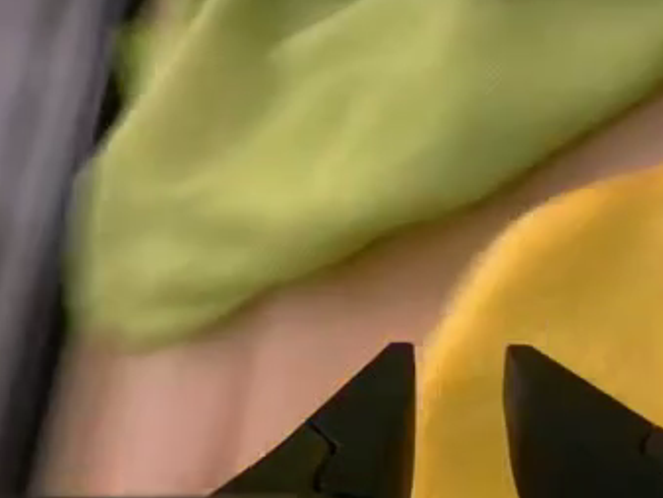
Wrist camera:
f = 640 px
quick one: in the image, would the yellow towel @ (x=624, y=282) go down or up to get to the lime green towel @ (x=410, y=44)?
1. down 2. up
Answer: 2
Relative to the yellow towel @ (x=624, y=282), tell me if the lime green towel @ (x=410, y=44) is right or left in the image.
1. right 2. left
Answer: 2
